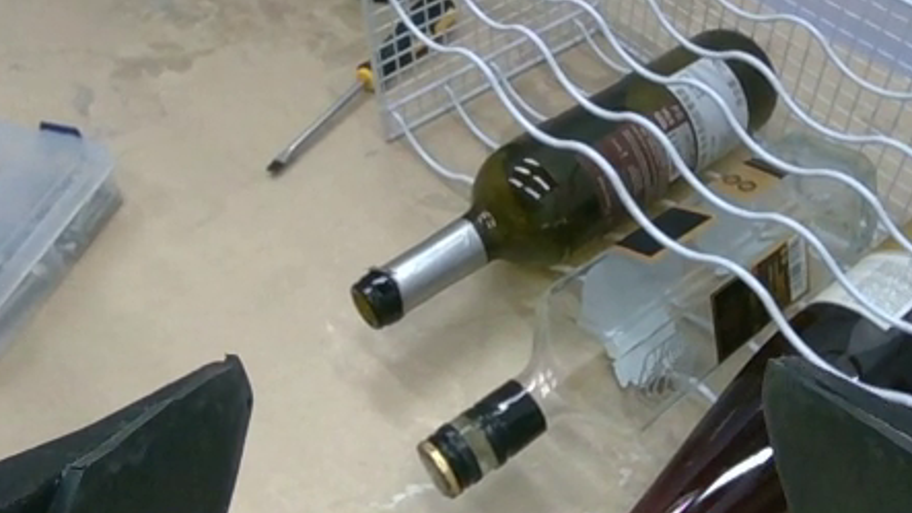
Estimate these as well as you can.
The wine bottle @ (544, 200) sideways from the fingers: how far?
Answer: 0.018 m to the right
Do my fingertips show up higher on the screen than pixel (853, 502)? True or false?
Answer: True
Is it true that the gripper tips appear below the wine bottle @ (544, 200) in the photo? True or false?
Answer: True
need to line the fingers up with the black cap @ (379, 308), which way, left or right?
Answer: Left
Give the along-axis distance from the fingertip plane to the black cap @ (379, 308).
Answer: 0.196 m
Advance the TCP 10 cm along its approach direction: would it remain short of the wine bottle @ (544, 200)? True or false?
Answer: True
